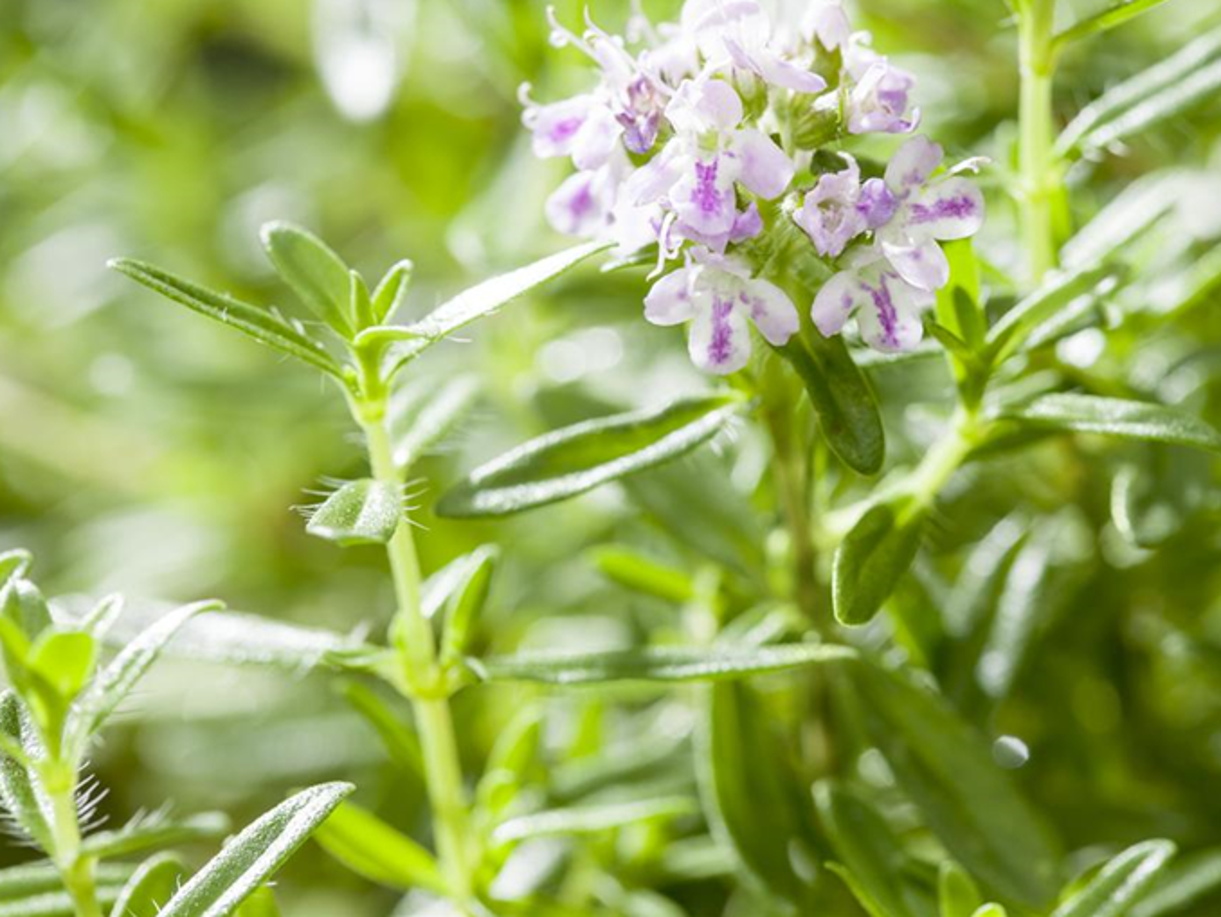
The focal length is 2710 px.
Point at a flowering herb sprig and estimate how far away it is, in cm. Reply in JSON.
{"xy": [757, 170], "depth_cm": 11.0}
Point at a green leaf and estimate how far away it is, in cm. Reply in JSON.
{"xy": [660, 663], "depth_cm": 12.2}
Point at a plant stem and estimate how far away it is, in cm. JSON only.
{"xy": [1038, 114], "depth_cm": 12.4}
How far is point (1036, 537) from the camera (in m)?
0.141
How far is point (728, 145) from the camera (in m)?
0.111
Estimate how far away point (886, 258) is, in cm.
11.2
